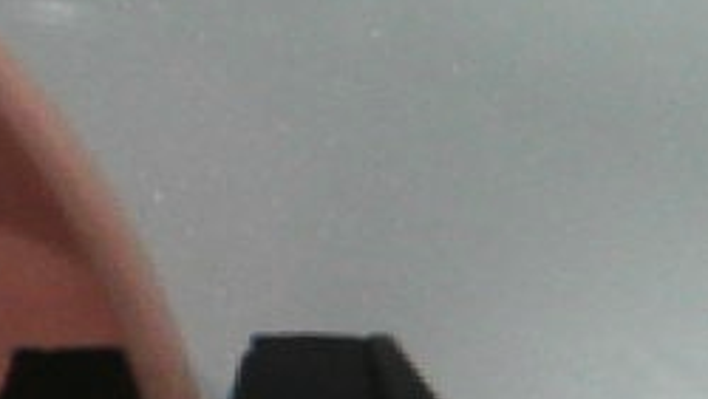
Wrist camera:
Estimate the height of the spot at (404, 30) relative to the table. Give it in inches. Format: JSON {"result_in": 0.0}
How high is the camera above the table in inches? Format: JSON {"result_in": 7.6}
